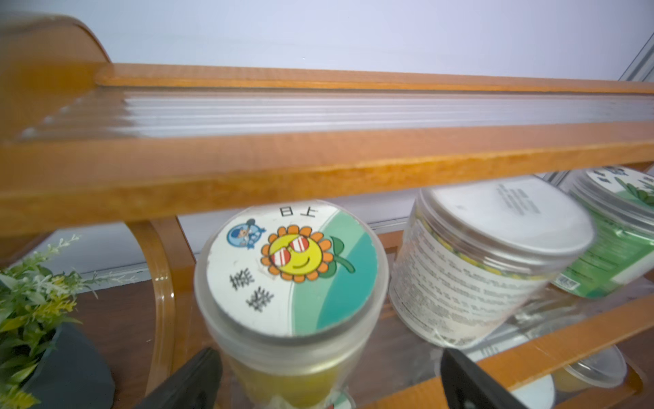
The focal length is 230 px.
Alignment to the packet-filled tub at column 494, row 236, two components please: lateral and vertical. Use cm. Number only. Count right and down as positive. [7.9, -3.3]
Where does the green-lidded jar at column 596, row 276 sit laterally compared with the fingertips (cm)? Number only. Use signs: + is right. 22.4
Teleop check — nudging the hand 20cm forward, would it still be short of the green-lidded jar at column 596, row 276? nope
